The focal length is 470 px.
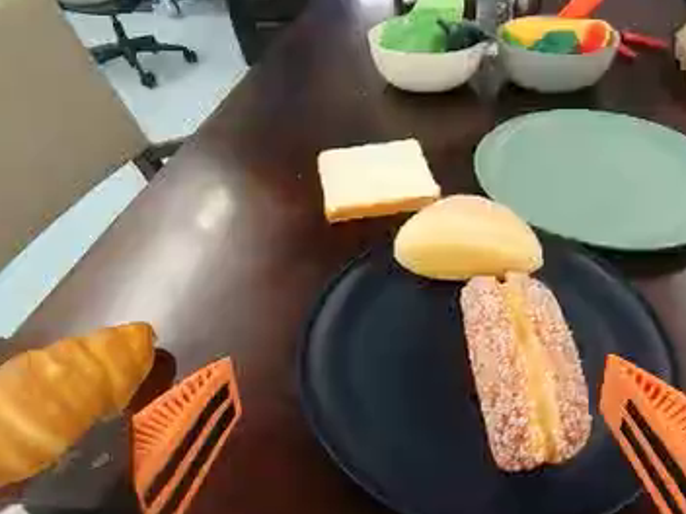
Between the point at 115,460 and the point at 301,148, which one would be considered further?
the point at 301,148

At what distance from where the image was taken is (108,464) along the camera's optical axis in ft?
0.403

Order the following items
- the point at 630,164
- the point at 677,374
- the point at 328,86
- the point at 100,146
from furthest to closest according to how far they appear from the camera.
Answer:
the point at 100,146, the point at 328,86, the point at 630,164, the point at 677,374

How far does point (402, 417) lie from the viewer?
0.286 metres

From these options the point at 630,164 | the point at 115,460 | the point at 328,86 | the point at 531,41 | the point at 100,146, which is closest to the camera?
the point at 115,460

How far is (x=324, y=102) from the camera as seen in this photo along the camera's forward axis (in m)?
0.661

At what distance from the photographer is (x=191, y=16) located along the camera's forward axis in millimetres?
3752

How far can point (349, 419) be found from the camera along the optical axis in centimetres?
28.7

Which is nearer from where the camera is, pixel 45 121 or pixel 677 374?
pixel 677 374

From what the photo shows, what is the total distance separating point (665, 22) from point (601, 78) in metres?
0.316

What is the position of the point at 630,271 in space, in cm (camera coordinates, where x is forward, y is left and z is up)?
(35.6, -23.9, -1.2)

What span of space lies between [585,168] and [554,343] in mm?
285

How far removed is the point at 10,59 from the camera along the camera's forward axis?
72.6 centimetres

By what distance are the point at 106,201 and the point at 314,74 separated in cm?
143.4

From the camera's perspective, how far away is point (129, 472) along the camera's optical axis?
0.124 meters

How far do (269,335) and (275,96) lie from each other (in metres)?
0.433

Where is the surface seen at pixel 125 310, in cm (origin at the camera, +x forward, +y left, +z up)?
(40.1, 16.9, -4.3)

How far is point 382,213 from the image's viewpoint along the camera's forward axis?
45.4cm

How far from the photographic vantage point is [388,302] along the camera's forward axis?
0.360m

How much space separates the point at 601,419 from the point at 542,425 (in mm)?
63

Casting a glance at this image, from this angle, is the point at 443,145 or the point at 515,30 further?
the point at 515,30

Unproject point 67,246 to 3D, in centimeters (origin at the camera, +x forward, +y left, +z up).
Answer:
(172.7, 90.4, 3.2)

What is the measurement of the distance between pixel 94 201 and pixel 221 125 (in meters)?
1.485
